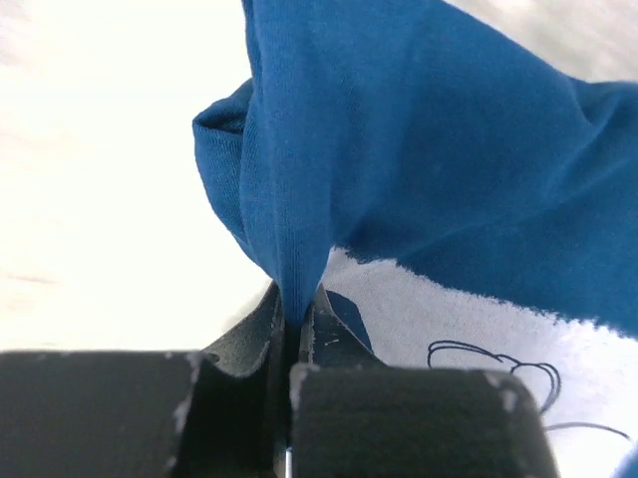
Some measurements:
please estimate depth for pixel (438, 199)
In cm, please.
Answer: Approximately 14.9 centimetres.
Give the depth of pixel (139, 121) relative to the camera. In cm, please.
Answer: Approximately 15.0 centimetres.
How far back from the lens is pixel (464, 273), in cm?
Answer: Approximately 16.2 centimetres.
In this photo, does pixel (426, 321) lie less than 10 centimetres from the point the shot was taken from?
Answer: No.
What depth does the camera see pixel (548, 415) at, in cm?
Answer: Approximately 18.2 centimetres.
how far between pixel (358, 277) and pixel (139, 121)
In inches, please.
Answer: Approximately 4.2 inches.
